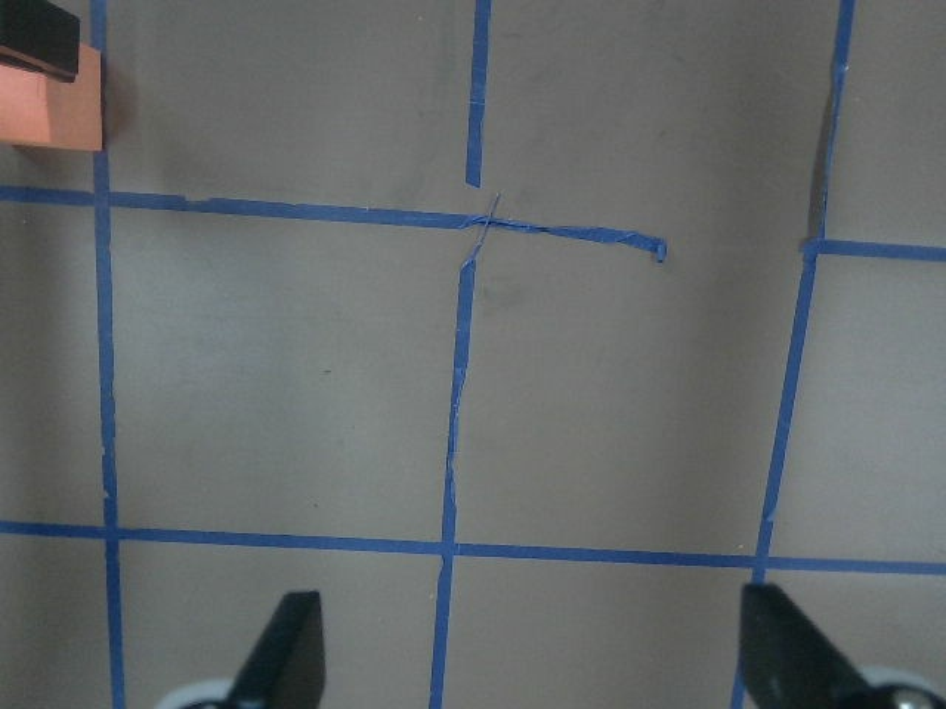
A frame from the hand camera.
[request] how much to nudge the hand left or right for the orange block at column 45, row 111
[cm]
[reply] Left 25.7 cm.
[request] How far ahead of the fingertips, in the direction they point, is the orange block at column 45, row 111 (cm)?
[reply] 24.0 cm.
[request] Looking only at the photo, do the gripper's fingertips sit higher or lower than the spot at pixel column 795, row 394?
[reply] Lower.
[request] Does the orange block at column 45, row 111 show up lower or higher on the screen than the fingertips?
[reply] Higher.
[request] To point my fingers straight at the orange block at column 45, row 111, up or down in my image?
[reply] Up.
